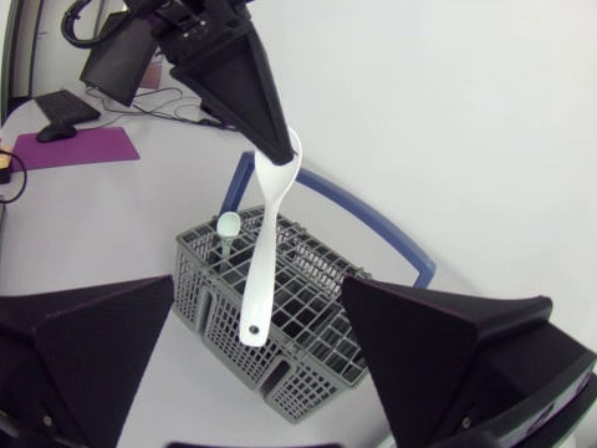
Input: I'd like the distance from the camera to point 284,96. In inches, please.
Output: That's 39.6 inches.
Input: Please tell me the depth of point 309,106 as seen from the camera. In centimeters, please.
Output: 93.4 centimeters.
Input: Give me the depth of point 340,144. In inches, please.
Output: Point 340,144 sits about 34.7 inches away.
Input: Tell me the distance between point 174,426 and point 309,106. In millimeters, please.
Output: Straight line: 965 millimeters.
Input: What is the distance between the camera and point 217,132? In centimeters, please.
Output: 94.8 centimeters from the camera.
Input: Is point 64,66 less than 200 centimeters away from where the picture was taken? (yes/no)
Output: No.
